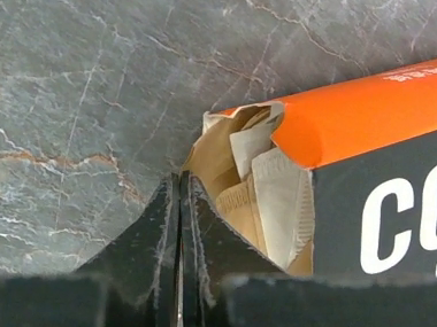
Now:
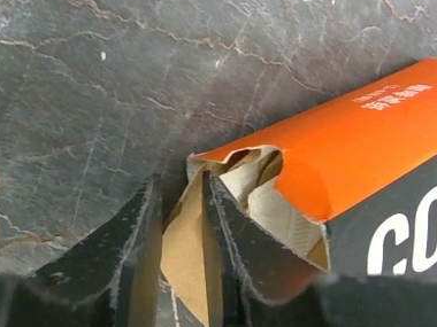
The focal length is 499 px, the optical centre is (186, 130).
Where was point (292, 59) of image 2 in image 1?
[310, 18]
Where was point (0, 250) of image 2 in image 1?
out of view
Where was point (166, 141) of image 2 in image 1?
[166, 83]
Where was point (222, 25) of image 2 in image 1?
out of view
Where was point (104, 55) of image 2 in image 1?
out of view
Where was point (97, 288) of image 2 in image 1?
on the gripper
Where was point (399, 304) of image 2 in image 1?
on the gripper
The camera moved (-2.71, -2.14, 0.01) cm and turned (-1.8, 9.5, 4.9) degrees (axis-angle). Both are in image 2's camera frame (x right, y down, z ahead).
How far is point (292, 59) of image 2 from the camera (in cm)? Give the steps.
Same point in image 1: (310, 18)
Lens distortion: small
Without the rotation = (310, 18) rotated by (1.8, -9.5, -4.9) degrees = (215, -2)
Shift in x = 215 - 292 = -77 px
Pixels from centre = 215 - 186 = 29 px
Depth = (focal length × move right - pixels from centre × move ahead) / shift = (499 × (-2.71) - 29 × 0.01) / (-77) = (-1352.29 - 0.29) / (-77) = -1352.58 / (-77) = 17.6 cm
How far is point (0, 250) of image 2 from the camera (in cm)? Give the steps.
Same point in image 1: out of view, so can't triangulate
Depth by eye ≈ 13.1 cm
